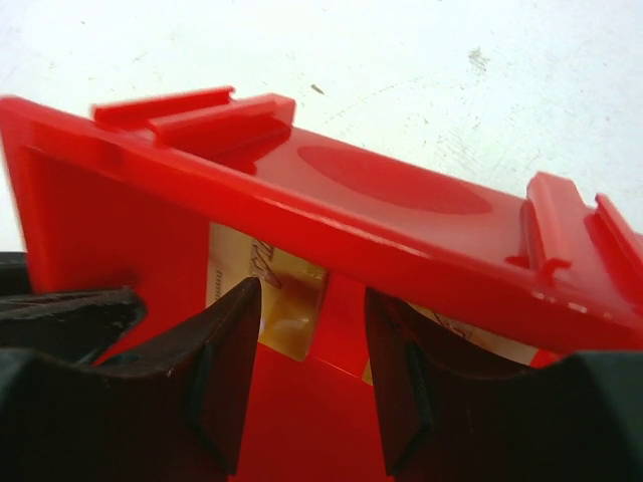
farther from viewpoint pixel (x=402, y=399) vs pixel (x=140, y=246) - Pixel (x=140, y=246).
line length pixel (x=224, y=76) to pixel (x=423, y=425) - 32 cm.
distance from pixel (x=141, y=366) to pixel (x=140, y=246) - 7 cm.
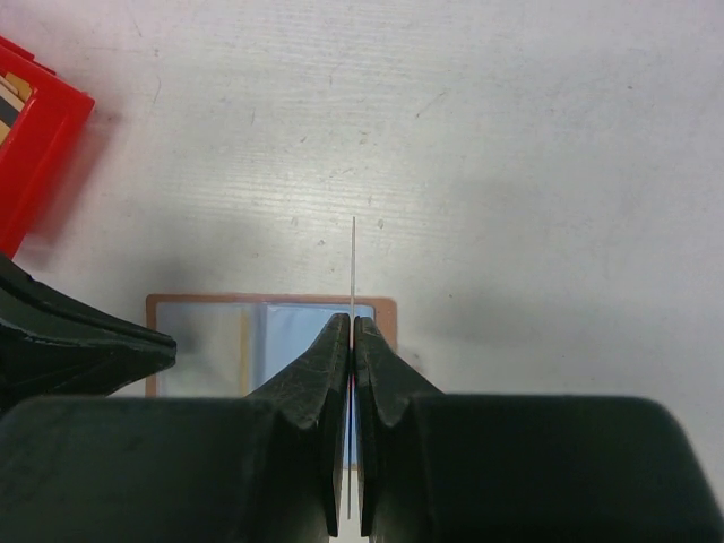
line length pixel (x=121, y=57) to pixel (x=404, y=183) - 20 cm.
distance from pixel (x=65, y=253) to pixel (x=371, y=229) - 21 cm.
